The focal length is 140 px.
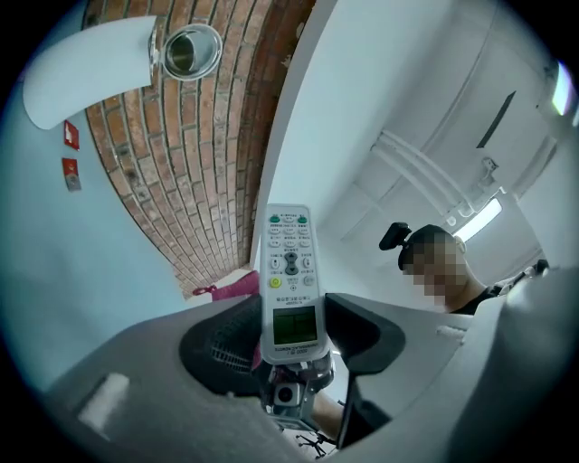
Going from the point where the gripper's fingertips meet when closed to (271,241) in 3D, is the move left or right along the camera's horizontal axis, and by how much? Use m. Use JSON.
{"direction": "left", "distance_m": 0.024}

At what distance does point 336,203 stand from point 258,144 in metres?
1.967

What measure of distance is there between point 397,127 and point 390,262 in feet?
7.022

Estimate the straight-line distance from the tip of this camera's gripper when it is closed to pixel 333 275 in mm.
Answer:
2297

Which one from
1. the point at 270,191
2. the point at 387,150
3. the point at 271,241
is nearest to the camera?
the point at 271,241

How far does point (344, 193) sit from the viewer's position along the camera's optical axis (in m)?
2.106

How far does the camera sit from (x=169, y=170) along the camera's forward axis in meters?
0.387

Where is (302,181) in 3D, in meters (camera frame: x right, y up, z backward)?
(0.078, 0.319, -0.909)

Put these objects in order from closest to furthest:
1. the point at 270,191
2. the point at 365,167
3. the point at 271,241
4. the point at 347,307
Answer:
the point at 347,307 < the point at 271,241 < the point at 270,191 < the point at 365,167

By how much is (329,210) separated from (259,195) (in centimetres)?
167.3

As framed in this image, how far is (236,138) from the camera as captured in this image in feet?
1.635

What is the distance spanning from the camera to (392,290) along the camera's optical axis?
2.060 metres

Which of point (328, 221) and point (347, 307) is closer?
point (347, 307)

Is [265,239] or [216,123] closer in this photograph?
[265,239]

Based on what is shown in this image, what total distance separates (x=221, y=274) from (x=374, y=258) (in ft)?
8.369

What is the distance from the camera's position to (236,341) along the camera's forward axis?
0.068 metres

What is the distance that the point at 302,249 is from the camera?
0.366ft

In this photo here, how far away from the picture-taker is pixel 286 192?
2.837 feet

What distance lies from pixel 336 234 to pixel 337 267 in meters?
0.725

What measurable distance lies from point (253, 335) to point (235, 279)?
1691 mm

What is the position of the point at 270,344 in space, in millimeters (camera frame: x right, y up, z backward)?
(-16, -90, -84)

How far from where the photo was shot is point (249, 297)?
9.3 cm

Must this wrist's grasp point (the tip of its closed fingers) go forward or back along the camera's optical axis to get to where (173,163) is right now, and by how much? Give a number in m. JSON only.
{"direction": "forward", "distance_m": 0.270}

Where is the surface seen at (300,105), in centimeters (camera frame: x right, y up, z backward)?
(3.7, 47.9, -42.7)

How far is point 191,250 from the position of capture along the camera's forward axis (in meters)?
0.776

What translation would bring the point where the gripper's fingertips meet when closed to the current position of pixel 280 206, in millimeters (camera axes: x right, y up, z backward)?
(-18, 72, -12)

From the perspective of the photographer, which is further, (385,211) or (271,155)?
(385,211)
